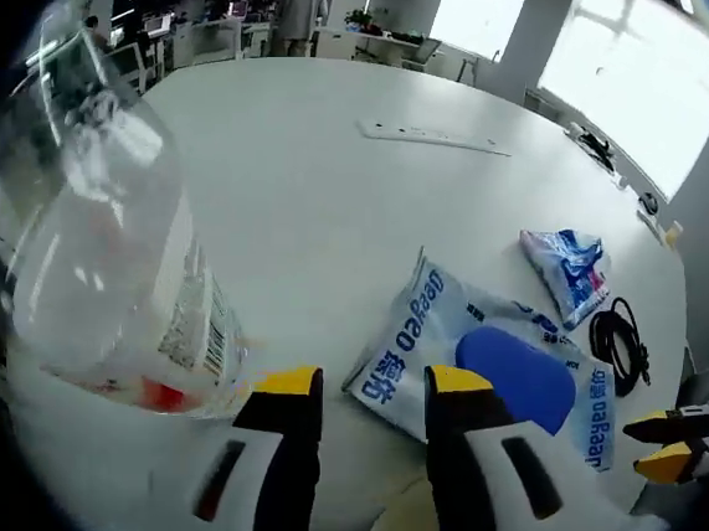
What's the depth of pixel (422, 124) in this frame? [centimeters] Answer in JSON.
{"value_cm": 36.7}

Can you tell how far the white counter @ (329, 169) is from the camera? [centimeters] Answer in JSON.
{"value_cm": 24.5}

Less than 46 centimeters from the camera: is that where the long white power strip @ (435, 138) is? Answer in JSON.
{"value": true}

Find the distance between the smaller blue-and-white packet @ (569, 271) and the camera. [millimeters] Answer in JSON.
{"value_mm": 179}

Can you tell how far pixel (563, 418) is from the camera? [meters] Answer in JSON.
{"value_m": 0.115}

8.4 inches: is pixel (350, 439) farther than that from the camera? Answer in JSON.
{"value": false}

